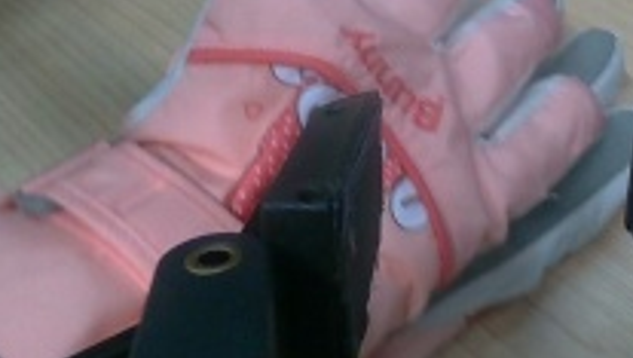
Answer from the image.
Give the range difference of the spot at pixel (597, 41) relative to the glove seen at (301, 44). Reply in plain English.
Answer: It's 2.3 in farther away.
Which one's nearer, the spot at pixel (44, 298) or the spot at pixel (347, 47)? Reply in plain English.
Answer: the spot at pixel (44, 298)
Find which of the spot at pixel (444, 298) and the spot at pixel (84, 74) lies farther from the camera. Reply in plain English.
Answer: I'd go with the spot at pixel (84, 74).
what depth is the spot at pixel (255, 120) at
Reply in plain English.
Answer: Around 6.2 in.
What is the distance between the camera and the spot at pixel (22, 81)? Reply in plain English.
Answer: That's 11.8 in.
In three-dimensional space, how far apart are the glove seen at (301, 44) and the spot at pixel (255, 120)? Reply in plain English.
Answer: Approximately 0.8 in.
